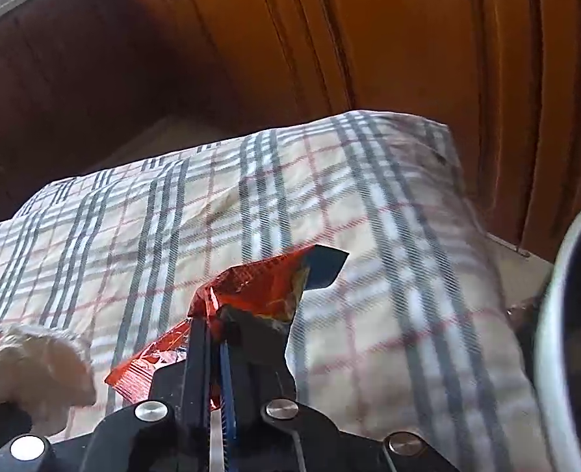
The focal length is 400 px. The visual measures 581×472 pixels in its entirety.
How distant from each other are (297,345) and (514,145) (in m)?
0.558

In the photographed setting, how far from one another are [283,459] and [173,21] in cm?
121.2

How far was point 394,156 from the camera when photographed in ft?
0.848

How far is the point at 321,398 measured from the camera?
0.167 m

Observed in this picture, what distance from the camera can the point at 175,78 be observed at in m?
1.266

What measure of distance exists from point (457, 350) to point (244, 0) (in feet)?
2.808

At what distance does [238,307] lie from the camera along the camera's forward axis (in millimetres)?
121

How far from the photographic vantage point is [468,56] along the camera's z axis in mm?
524

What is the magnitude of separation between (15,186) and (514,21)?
5.020 ft

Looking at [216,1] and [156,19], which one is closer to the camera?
[216,1]

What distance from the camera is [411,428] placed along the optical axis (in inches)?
5.50

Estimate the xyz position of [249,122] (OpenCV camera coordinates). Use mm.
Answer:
(-112, -331, 1137)

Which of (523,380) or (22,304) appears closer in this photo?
(523,380)

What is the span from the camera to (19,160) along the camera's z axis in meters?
1.183

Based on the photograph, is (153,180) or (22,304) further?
(153,180)

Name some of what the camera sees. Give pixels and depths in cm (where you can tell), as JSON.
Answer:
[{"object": "plaid cloth", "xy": [136, 237], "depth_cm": 28.0}, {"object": "white bin", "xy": [555, 367]}, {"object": "orange snack wrapper", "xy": [253, 296], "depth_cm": 12.3}]

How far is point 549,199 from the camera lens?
57.1cm

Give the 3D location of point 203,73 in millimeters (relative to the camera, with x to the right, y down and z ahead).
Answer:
(-252, -495, 1129)
